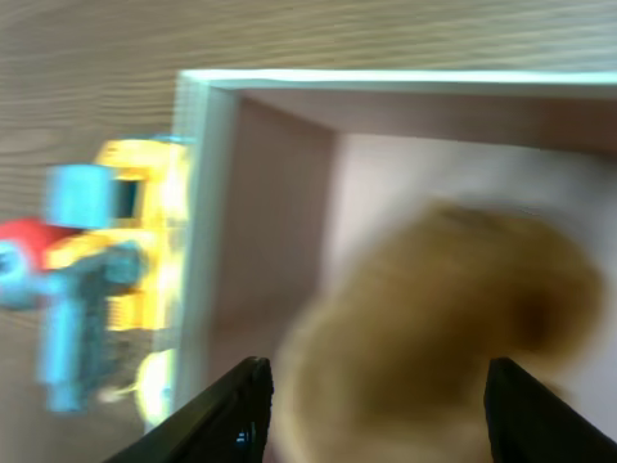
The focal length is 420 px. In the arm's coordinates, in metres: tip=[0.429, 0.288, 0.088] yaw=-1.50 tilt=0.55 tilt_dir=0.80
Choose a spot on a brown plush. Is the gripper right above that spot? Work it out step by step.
Brown plush: pixel (476, 288)
Where the gripper would land: (453, 306)
Gap right in the image ≈ 0.010 m
Gap up in the image ≈ 0.008 m
Image right, in the arm's axes = (cos(yaw), sin(yaw)) = (cos(-1.50), sin(-1.50)) = (0.071, -0.997)
Image up, in the arm's axes = (-sin(yaw), cos(yaw)) = (0.997, 0.071)
Move = gap right × image right + gap up × image up = 0.010 × (0.071, -0.997) + 0.008 × (0.997, 0.071) = (0.009, -0.009) m
Goal = tip + move = (0.429, 0.288) + (0.009, -0.009) = (0.438, 0.279) m
Distance to move = √(0.009² + (-0.009)²) = 0.013 m
Lined up (within 0.02 m)? 0.013 < 0.02, so yes
